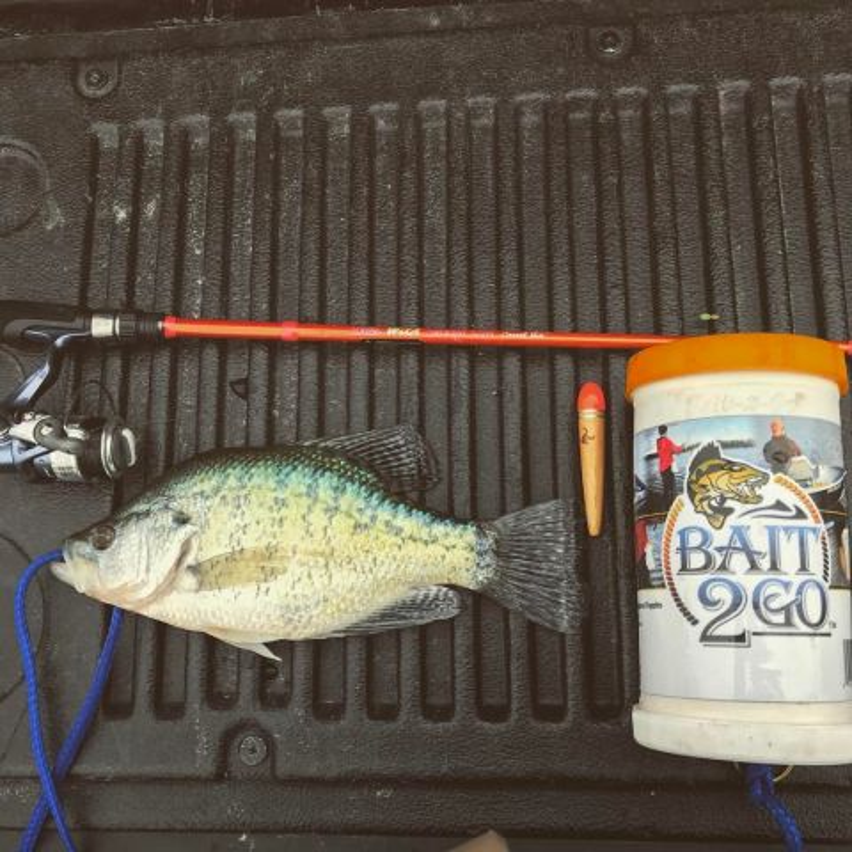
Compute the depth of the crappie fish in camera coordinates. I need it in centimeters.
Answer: 71.1
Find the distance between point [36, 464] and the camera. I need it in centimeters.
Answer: 73.9
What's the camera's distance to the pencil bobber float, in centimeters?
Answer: 73.6
